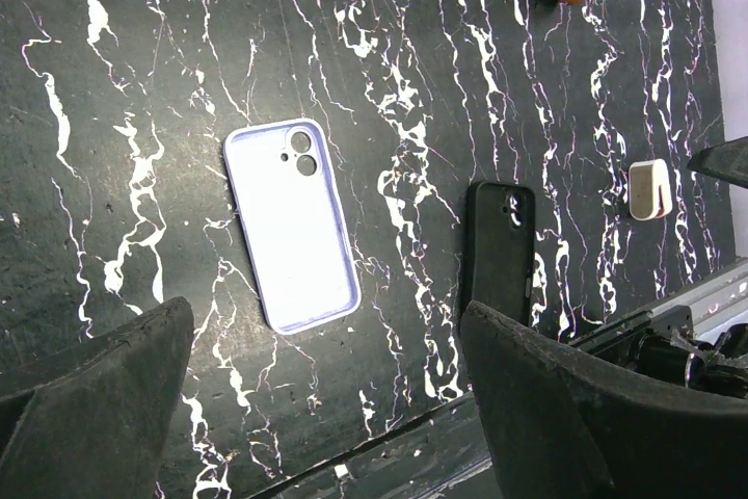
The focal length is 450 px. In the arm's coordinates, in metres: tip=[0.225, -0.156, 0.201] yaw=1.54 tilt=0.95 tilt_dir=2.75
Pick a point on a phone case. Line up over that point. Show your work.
Phone case: pixel (290, 210)
Going straight down, the gripper lands at: (212, 276)
Gap right in the image ≈ 0.057 m
Gap up in the image ≈ 0.048 m
Image right, in the arm's axes = (cos(yaw), sin(yaw)) = (cos(1.54), sin(1.54)) = (0.031, 1.000)
Image up, in the arm's axes = (-sin(yaw), cos(yaw)) = (-1.000, 0.031)
Move = gap right × image right + gap up × image up = 0.057 × (0.031, 1.000) + 0.048 × (-1.000, 0.031) = (-0.046, 0.058) m
New position = tip + move = (0.225, -0.156) + (-0.046, 0.058) = (0.179, -0.098) m
Distance to move = √((-0.046)² + 0.058²) = 0.074 m
Lined up before moving (within 0.02 m)? 0.074 ≥ 0.02, so no
